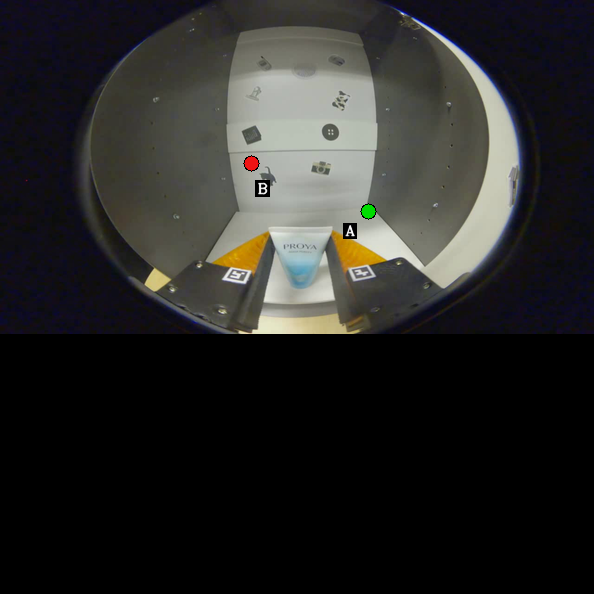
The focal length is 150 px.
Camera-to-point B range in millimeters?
328
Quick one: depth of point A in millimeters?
338
